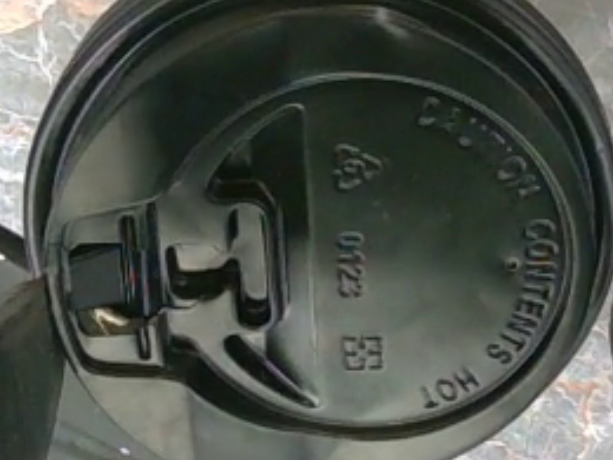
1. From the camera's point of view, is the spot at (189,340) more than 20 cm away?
no
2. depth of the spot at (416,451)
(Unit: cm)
Its depth is about 16.4 cm.
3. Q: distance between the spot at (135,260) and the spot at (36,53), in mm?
Looks like 108 mm.
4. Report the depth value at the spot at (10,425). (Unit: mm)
124 mm, roughly.
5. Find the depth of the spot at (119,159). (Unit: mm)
145 mm or so.
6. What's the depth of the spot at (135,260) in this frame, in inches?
The camera is 5.9 in from the spot at (135,260).
